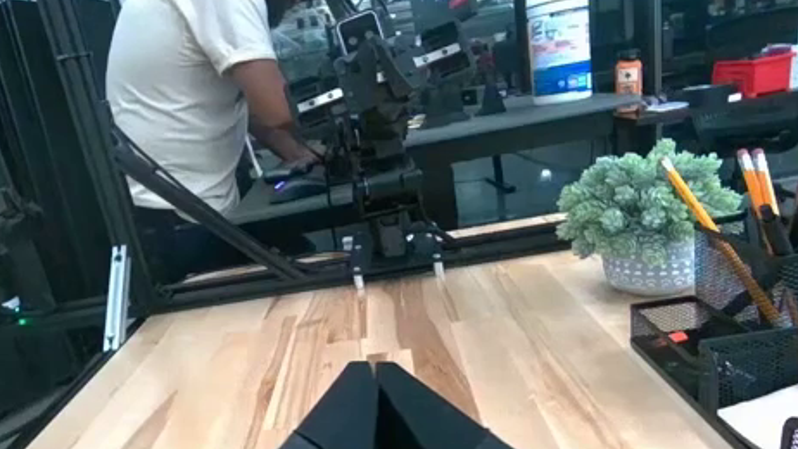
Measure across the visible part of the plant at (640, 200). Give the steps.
True span ≈ 9.9 cm
Endpoints: (609, 157), (671, 242)
Apparent span = √((671 - 609)² + (242 - 157)²) = 105 px
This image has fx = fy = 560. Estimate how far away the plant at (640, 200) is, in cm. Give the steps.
Depth = focal length × true span / apparent span = 560 × 9.9 / 105 = 52.8 cm
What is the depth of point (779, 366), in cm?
35.3
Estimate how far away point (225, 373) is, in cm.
56.9
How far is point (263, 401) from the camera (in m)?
0.501
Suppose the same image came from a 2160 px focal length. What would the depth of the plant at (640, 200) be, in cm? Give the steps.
Depth = focal length × true span / apparent span = 2160 × 9.9 / 105 = 203.7 cm
